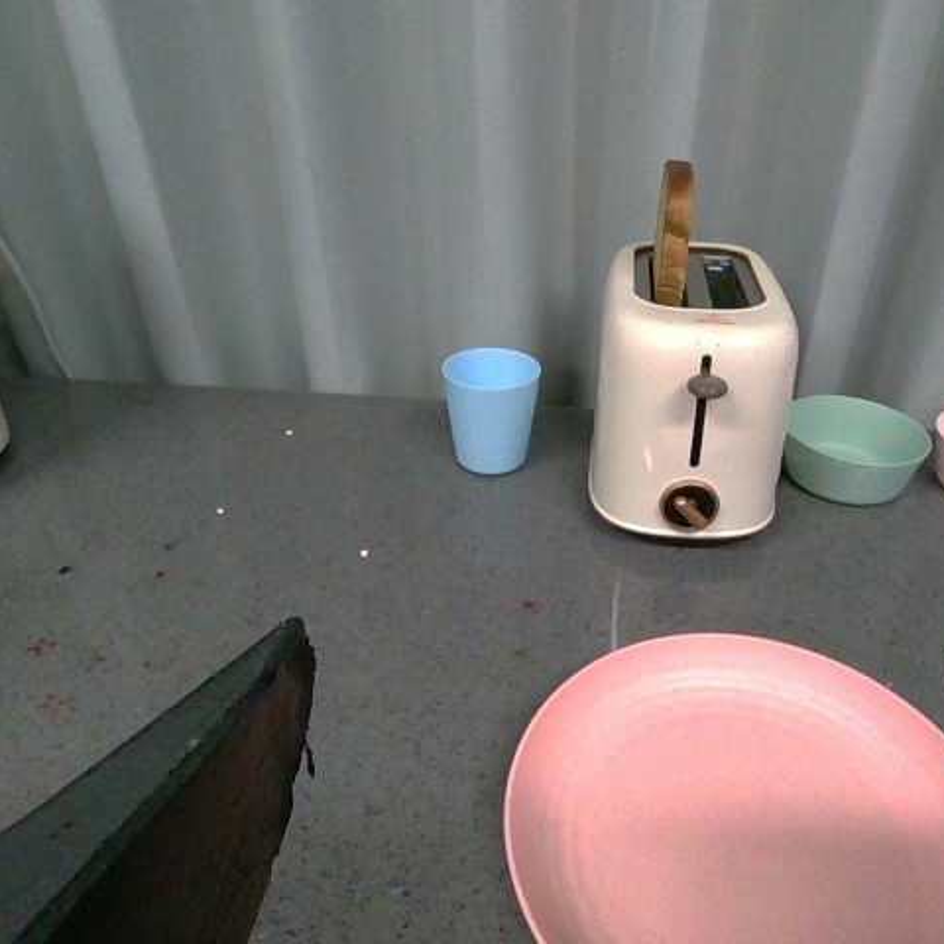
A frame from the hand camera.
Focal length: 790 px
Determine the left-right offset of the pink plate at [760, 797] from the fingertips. right: 0.090 meters
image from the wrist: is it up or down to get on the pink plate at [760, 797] down
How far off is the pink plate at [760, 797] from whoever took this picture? approximately 0.389 meters
